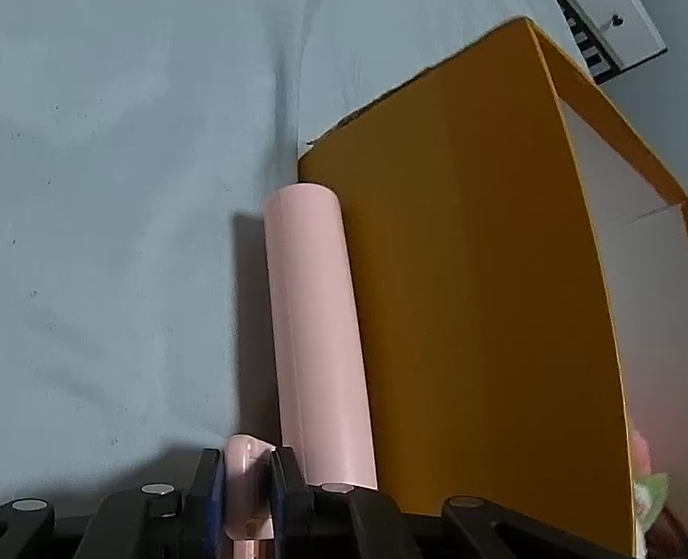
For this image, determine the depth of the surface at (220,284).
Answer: 196 millimetres
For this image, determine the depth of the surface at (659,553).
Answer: 295 millimetres
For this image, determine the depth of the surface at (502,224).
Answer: 163 millimetres
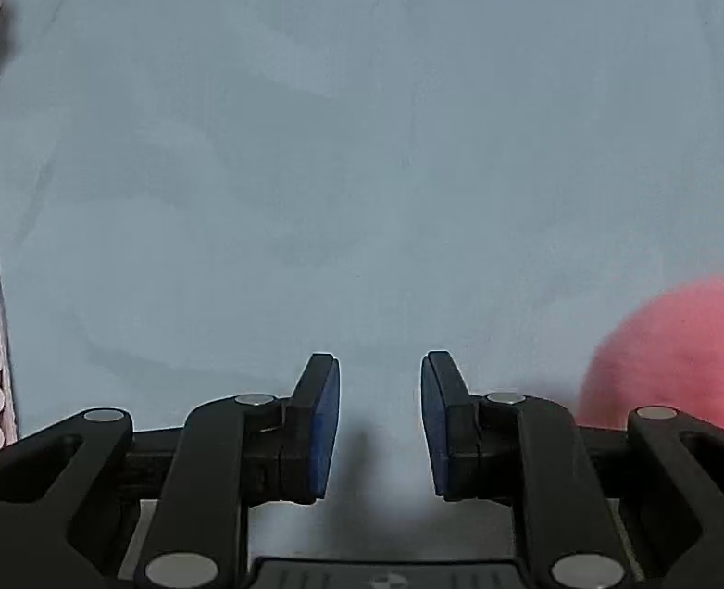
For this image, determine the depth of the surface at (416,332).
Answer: 245 millimetres
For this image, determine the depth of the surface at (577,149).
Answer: 309 millimetres
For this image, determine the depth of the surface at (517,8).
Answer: 358 millimetres
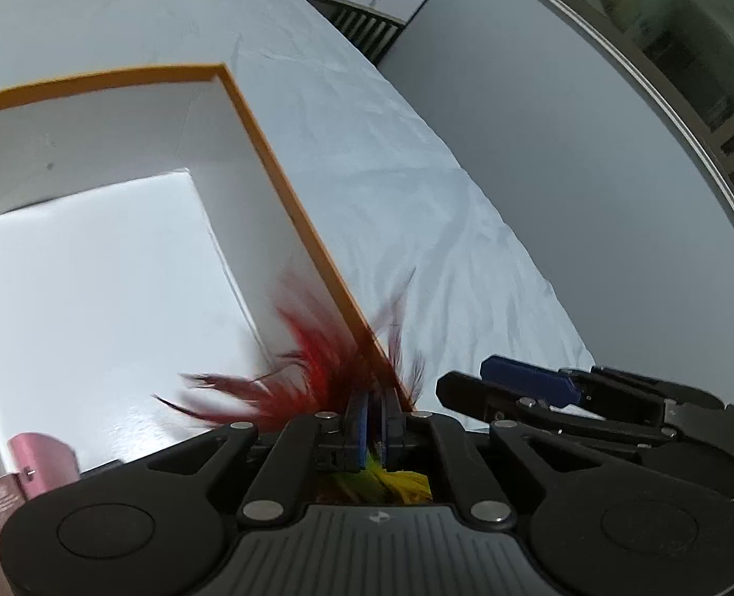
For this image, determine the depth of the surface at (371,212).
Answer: 383 millimetres
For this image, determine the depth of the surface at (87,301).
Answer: 186 millimetres
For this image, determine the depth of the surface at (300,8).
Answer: 678 millimetres
